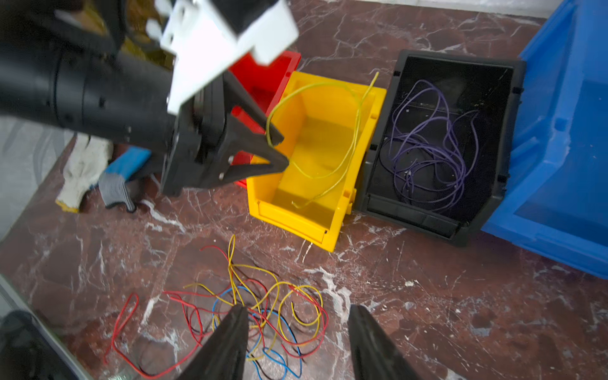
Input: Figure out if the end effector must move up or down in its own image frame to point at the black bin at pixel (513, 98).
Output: up
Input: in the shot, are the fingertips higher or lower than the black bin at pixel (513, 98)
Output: Lower.
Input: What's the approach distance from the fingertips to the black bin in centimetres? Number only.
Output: 16.4
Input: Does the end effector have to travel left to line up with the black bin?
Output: No.
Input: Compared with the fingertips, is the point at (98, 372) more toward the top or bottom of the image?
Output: Bottom.
